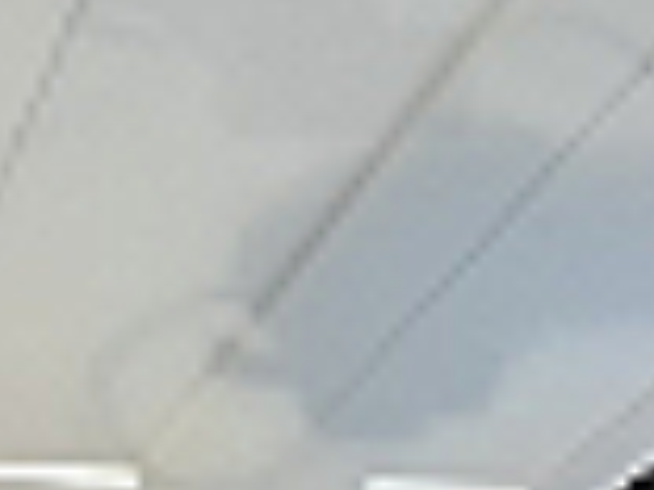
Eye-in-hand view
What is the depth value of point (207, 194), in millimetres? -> It's about 666 millimetres away.
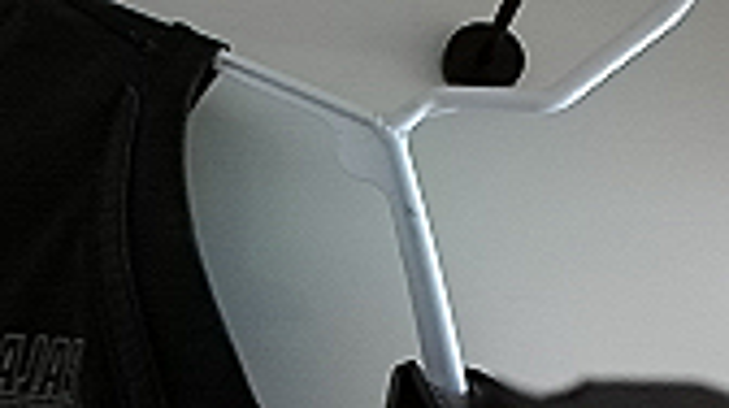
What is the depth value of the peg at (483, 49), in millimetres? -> It's about 224 millimetres away.
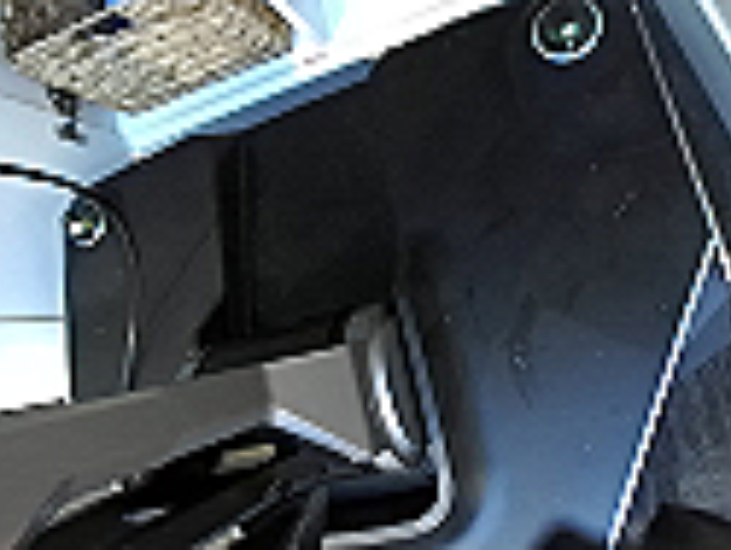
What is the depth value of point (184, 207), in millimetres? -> It's about 560 millimetres away.
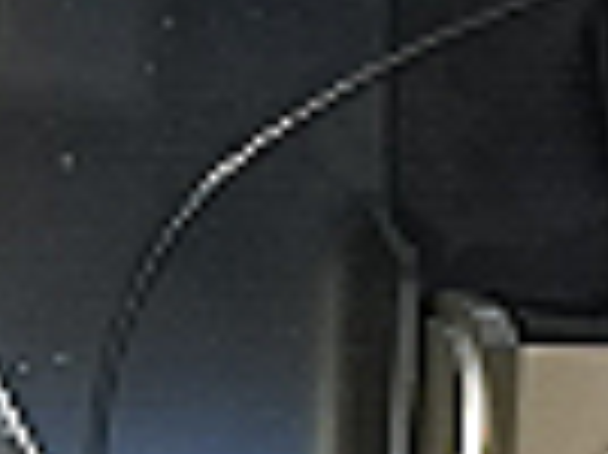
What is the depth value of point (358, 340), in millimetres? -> It's about 407 millimetres away.
